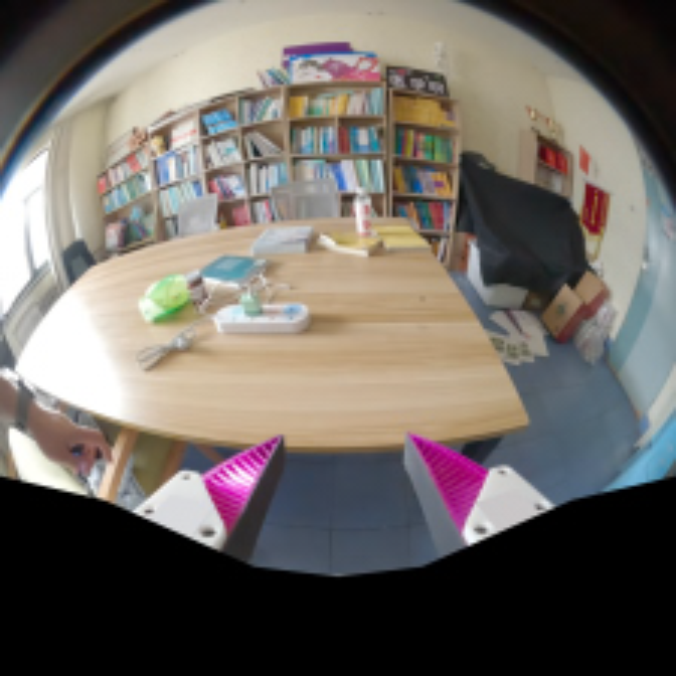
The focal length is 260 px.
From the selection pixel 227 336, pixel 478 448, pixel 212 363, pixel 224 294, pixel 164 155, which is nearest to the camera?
pixel 478 448

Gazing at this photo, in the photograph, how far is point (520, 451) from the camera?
100.3 cm

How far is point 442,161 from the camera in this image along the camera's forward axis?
69.80 inches

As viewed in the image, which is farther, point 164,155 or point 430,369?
point 164,155

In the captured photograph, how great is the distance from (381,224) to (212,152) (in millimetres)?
1814

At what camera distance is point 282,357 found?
1.724ft

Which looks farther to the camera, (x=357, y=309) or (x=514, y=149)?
(x=514, y=149)

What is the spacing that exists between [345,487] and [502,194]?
7.865 feet

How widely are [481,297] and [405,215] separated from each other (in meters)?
0.982

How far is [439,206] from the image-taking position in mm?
2063

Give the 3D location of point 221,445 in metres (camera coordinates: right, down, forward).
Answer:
(-0.195, 0.179, 0.384)

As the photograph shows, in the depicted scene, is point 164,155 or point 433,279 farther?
point 164,155

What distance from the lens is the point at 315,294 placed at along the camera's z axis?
70.6cm

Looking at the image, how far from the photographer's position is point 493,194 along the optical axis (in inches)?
65.82

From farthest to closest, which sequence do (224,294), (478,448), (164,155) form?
(164,155), (224,294), (478,448)

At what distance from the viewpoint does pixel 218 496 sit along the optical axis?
84 mm

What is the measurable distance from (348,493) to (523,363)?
1379 millimetres

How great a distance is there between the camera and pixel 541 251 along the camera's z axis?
1.592m

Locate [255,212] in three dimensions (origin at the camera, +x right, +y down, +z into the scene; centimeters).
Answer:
(-76.3, -114.5, 213.9)

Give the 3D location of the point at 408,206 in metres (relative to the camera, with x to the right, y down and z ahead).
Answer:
(0.626, -1.167, 2.086)

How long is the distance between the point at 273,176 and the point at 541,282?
243.6 cm

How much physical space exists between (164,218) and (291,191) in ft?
4.998

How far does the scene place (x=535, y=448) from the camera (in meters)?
0.993
